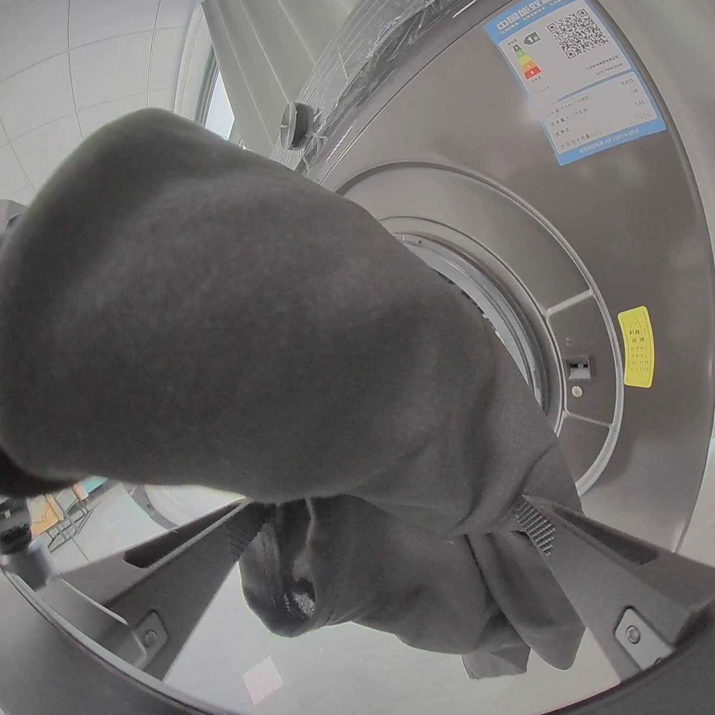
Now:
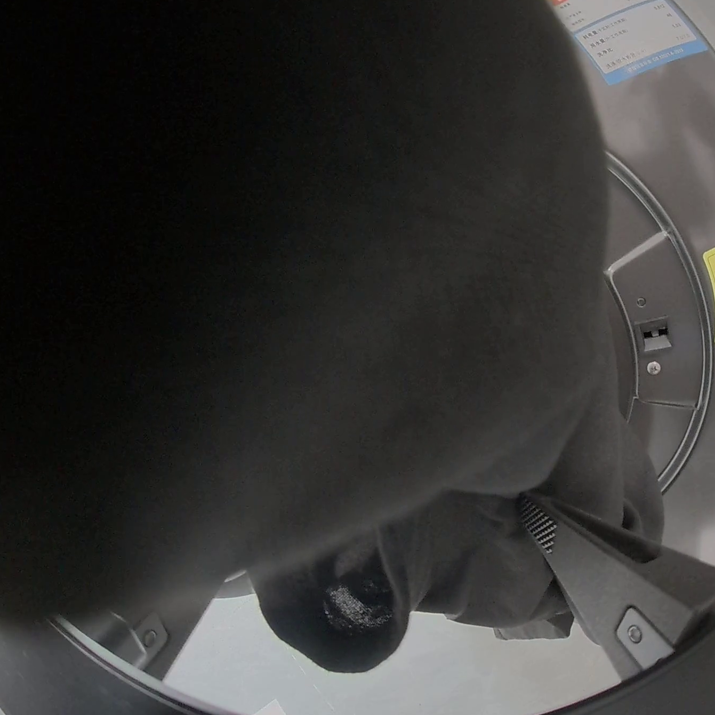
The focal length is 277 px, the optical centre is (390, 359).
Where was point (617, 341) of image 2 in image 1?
[549, 367]
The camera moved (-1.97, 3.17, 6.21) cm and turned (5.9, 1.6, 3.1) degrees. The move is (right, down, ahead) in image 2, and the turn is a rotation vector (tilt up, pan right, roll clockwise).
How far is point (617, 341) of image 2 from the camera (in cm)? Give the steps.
Match in image 1: (549, 367)
Lens distortion: too large to triangulate
Estimated depth: about 14.3 cm
